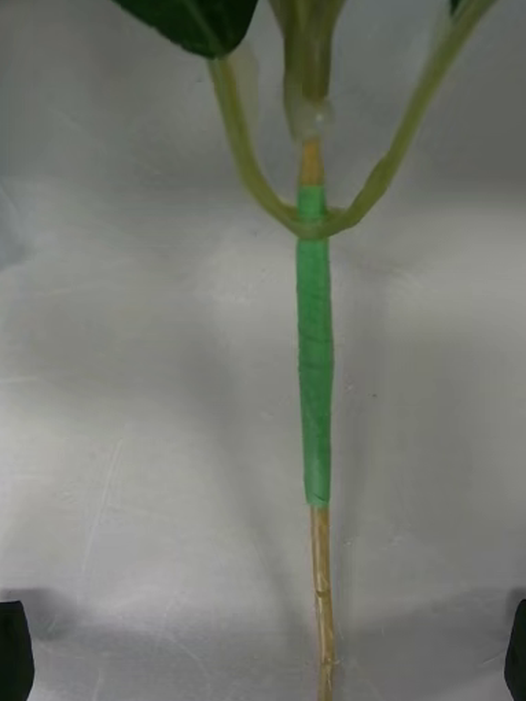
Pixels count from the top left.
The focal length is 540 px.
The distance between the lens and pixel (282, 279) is 9 centimeters.
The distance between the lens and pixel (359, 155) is 8 centimeters.
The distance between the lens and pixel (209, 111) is 8 centimeters.
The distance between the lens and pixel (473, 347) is 9 centimeters.
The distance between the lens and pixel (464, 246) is 8 centimeters.
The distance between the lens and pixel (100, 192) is 8 centimeters.
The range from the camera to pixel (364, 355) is 9 centimeters.
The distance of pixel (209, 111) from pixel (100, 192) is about 2 centimeters.
